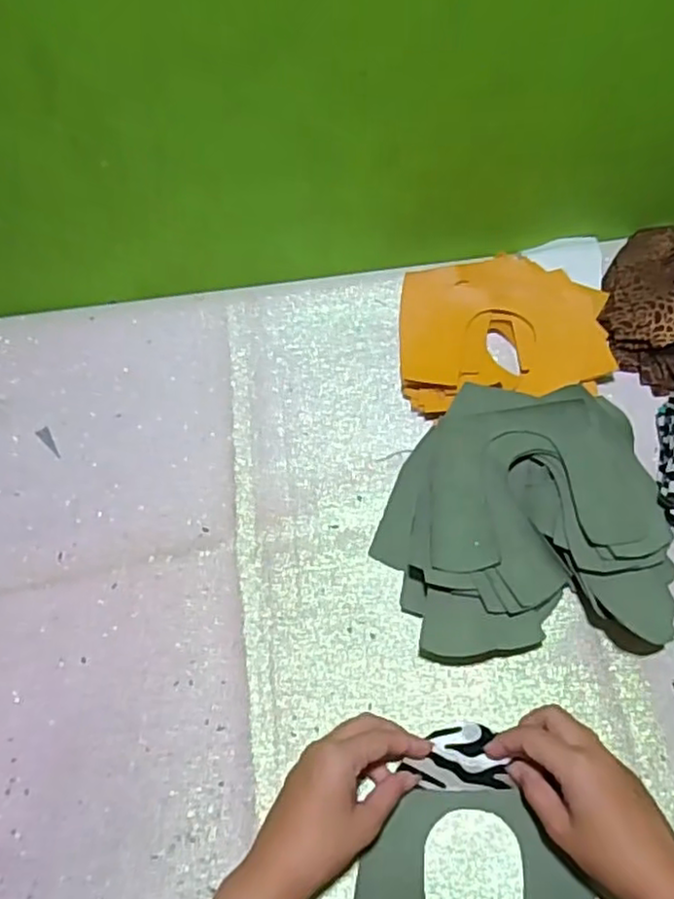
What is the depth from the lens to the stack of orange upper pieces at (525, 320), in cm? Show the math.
Edge pixels: (398, 335), (607, 335)
Physical span across the line of sight: about 19.2 cm
Apparent span = 607 - 398 = 209 px
Focal length: about 690 px
Depth = focal length * physical span / apparent span = 690 * 19.2 / 209 = 63.4 cm
